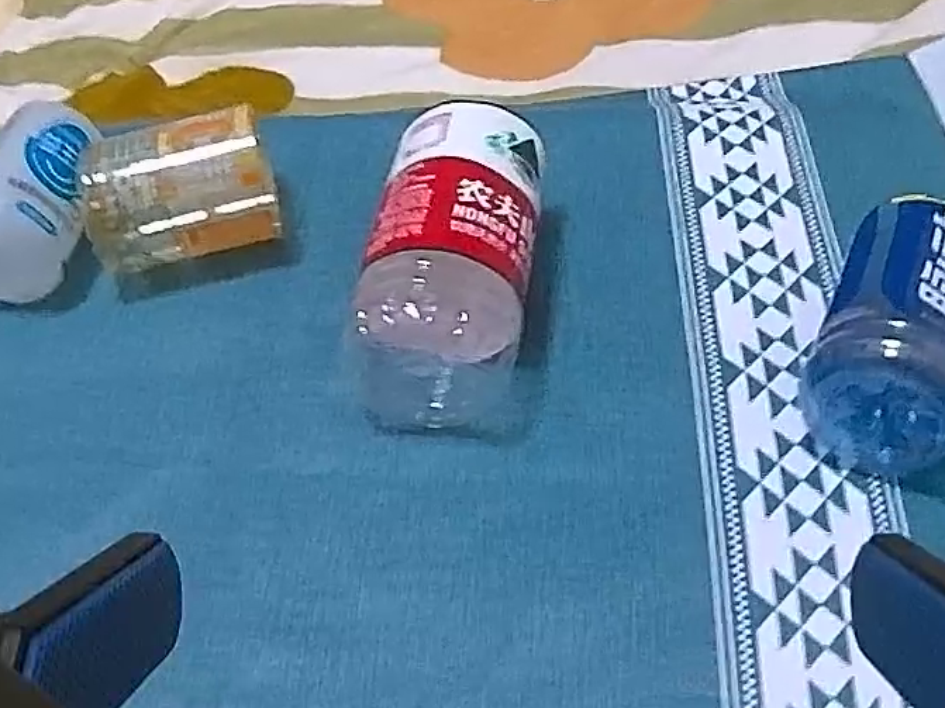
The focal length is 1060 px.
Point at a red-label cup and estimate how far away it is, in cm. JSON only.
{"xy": [451, 276], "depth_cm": 36.3}
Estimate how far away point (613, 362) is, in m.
0.400
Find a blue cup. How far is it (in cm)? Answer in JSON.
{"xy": [909, 318], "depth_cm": 32.4}
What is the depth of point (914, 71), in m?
0.516
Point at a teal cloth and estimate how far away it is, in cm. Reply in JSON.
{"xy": [240, 501], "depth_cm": 36.7}
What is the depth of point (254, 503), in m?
0.367
